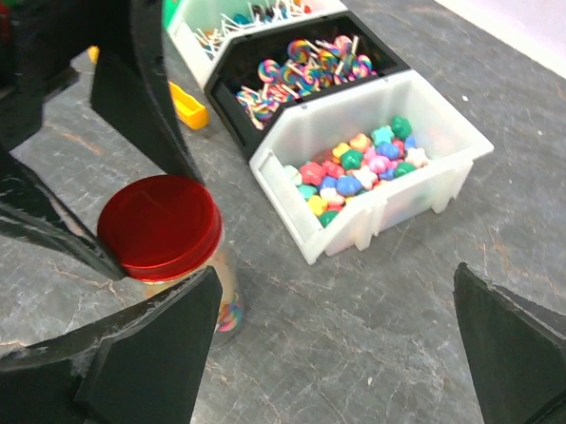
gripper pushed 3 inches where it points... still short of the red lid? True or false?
False

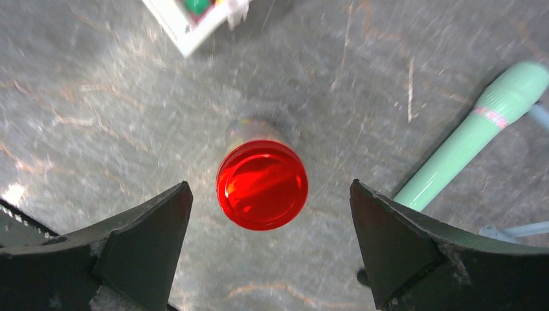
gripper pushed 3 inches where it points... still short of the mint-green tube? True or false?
True

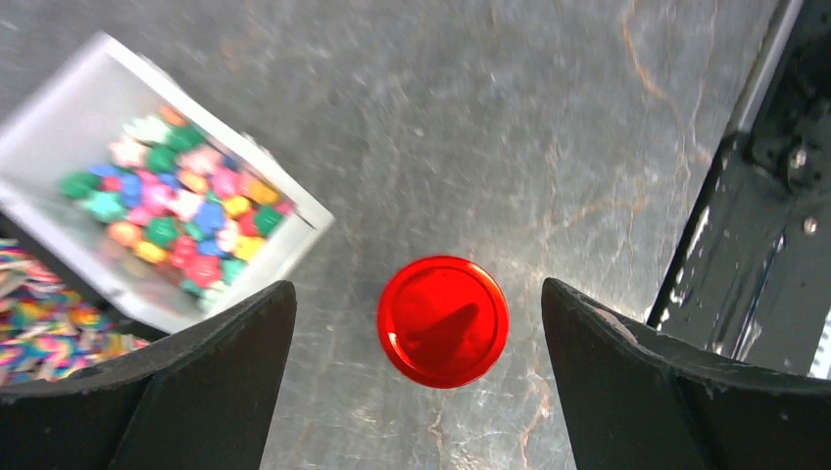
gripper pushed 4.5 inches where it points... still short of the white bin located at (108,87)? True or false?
True

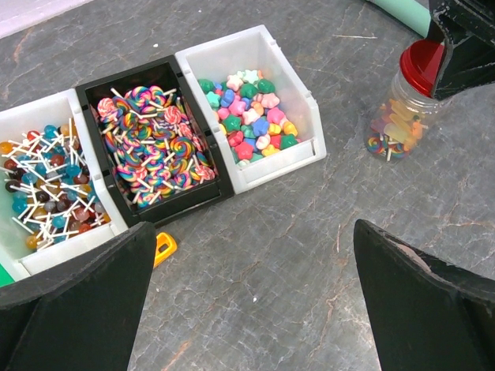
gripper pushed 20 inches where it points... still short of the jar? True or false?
False

